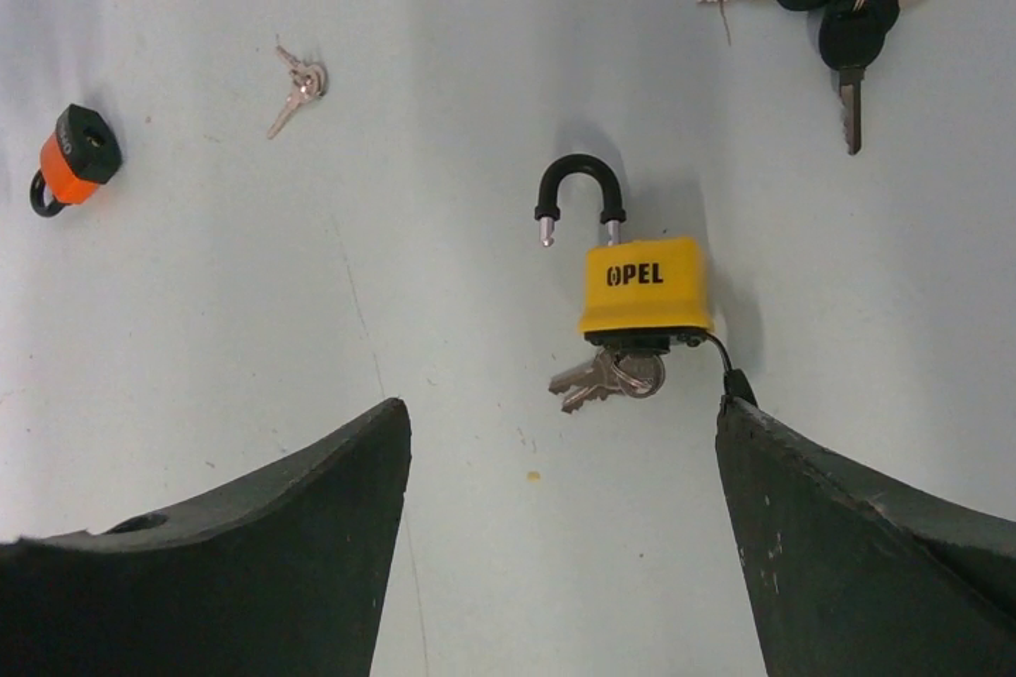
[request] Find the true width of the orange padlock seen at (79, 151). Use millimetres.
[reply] Around 43 millimetres across.
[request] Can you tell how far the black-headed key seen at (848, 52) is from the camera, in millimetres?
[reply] Maybe 219 millimetres.
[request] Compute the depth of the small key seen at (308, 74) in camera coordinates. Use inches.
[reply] Approximately 12.4 inches.
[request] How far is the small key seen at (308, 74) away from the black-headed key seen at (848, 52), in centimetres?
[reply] That's roughly 25.9 centimetres.
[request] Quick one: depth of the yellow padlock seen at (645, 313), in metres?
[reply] I'd say 0.218 metres.
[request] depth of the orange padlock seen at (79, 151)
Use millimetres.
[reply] Approximately 347 millimetres.
